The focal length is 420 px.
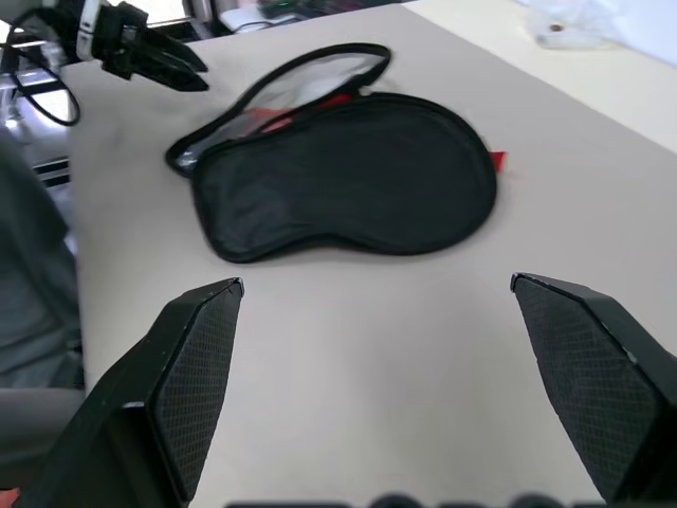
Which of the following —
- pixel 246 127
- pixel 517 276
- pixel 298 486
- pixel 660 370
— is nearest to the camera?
pixel 660 370

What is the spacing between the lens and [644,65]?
1.874 feet

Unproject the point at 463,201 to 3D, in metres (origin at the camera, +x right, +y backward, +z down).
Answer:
(0.114, -0.366, -0.047)

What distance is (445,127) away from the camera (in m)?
0.403

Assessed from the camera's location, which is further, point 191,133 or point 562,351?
point 191,133

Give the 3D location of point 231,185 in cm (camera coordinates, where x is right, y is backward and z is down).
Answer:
(-8.8, -35.5, -5.9)

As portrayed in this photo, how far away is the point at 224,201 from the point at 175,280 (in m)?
0.077

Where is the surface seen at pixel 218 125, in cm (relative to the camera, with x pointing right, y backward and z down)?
(-12.7, -45.7, -14.3)

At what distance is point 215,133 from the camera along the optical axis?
0.452 metres

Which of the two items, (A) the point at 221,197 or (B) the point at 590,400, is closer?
(B) the point at 590,400

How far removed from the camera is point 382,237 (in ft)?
1.112

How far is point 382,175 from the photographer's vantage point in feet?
1.225

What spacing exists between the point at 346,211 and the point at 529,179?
0.189m

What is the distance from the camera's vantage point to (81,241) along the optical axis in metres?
0.350

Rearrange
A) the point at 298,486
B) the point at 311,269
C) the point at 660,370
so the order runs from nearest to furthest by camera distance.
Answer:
the point at 660,370, the point at 298,486, the point at 311,269

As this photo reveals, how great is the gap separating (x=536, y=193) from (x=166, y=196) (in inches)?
13.65

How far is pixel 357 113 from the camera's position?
0.404 metres

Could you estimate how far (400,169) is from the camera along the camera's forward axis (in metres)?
0.378

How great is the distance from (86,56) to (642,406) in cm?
50.0

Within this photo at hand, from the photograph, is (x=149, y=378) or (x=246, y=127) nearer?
(x=149, y=378)

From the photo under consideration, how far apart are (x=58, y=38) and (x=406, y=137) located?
0.351 meters

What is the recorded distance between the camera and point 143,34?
1.352 feet

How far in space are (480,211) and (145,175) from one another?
32.2cm
